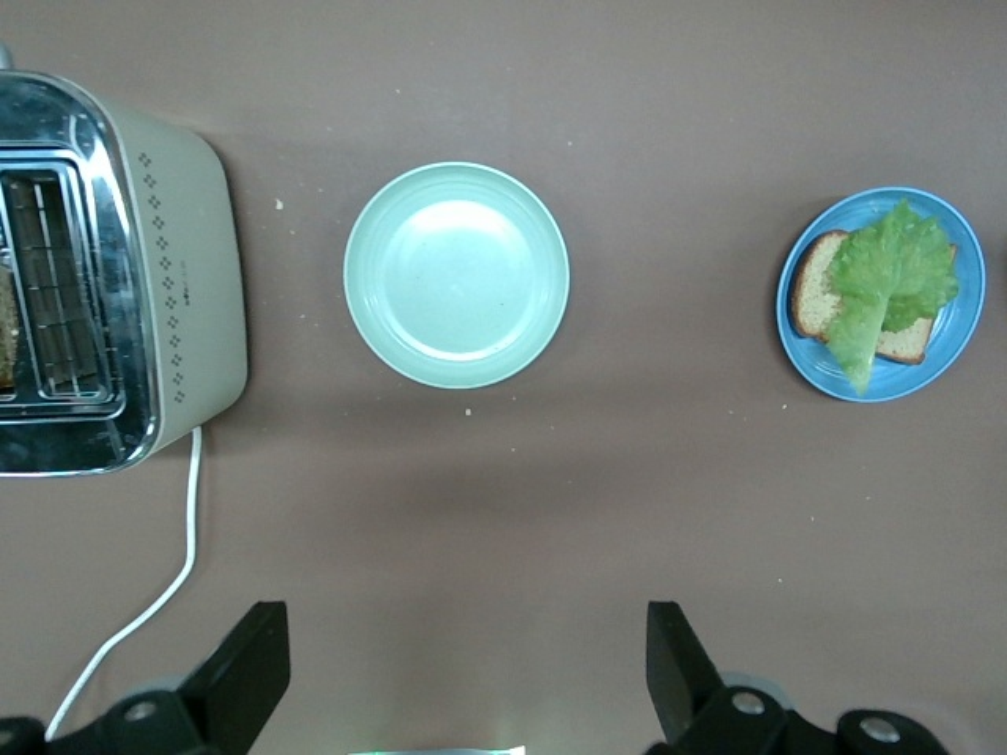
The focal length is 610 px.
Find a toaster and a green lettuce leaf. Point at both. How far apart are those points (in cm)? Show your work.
Toaster: pixel (123, 349), depth ≈ 38.1 cm
Green lettuce leaf: pixel (892, 266), depth ≈ 53.4 cm
Difference in the image plane ≈ 58.7 cm
Depth difference = 53.4 - 38.1 = 15.3 cm
Straight-line distance = sqrt(difference in the image plane^2 + depth difference^2) = sqrt(58.7^2 + 15.3^2) = 60.7 cm
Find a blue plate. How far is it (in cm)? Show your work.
Position in the image: (892, 381)
Edges: (880, 187), (880, 400)
Span in pixels = 400 - 187 = 213 px
Physical span ≈ 20.0 cm
Depth = focal length * physical span / span in pixels = 610 * 20.0 / 213 = 57.3 cm
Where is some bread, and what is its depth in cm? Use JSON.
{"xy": [815, 302], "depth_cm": 56.5}
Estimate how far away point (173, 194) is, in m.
0.421
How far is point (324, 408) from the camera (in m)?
0.582
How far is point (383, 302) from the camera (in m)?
0.552
